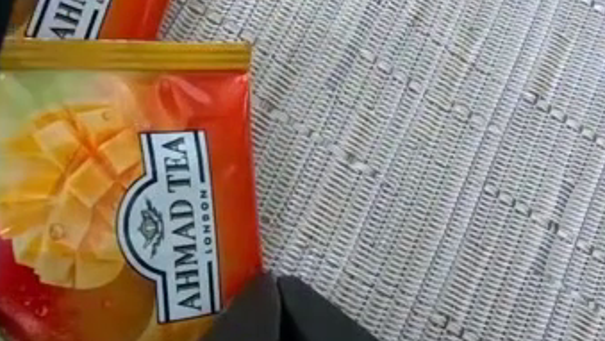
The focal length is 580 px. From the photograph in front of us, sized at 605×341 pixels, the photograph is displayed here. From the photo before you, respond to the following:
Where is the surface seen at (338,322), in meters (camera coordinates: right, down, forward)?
(0.005, 0.022, 0.084)

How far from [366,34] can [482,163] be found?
0.040m

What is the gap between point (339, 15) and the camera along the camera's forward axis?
13.8 cm

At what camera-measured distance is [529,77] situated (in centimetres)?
15.0

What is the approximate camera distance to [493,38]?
0.489 feet

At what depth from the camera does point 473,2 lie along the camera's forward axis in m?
0.150

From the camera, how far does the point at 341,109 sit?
0.134 metres

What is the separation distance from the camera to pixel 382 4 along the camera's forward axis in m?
0.142

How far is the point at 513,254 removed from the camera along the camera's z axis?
0.457ft

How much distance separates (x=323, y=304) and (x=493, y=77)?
82 millimetres

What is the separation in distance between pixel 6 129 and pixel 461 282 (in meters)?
0.100

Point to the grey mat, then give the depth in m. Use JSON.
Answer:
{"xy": [513, 149], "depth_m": 0.145}

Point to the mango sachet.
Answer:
[102,220]

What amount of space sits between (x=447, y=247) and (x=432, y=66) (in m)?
0.042

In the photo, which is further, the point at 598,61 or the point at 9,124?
the point at 598,61

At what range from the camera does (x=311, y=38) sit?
0.135m

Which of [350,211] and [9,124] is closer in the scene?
[9,124]

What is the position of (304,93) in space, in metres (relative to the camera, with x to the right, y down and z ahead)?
(0.000, -0.017, 0.132)
